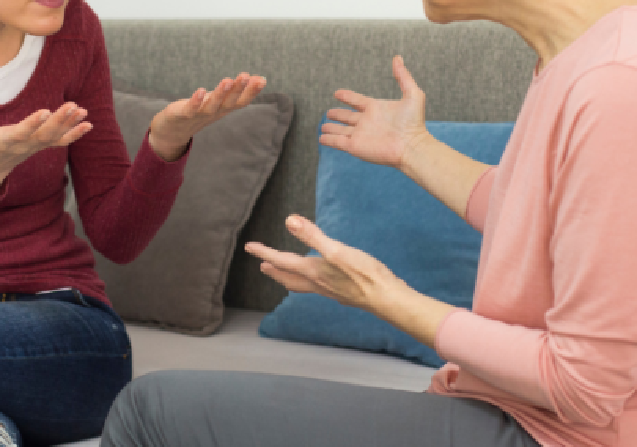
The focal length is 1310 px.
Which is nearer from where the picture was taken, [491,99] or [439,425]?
[439,425]

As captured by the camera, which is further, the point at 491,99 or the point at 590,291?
the point at 491,99

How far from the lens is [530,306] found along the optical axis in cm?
129

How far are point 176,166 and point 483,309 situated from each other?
0.63m

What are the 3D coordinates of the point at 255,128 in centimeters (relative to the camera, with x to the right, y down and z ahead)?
(-11, -17, 231)

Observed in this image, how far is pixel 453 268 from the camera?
6.73 feet

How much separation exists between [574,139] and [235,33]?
1.31 m

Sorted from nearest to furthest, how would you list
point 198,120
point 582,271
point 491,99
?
point 582,271 → point 198,120 → point 491,99

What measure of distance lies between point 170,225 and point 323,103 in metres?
0.35

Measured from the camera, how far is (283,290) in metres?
2.39

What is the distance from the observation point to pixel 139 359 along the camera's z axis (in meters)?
2.11

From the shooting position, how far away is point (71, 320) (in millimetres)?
1751

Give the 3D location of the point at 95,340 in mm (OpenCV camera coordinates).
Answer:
(-300, 158, 1758)

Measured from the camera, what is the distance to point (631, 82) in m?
1.18

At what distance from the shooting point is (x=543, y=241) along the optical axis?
4.14 feet

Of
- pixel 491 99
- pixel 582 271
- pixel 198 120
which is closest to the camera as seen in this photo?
pixel 582 271

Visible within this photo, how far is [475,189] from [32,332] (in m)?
0.59

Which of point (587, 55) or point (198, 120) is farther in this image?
point (198, 120)

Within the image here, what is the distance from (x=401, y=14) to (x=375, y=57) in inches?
7.3

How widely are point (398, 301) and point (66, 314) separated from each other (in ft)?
2.00

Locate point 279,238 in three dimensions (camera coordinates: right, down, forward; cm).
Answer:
(-7, 3, 237)

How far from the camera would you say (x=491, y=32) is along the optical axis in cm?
219

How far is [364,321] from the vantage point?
2151mm
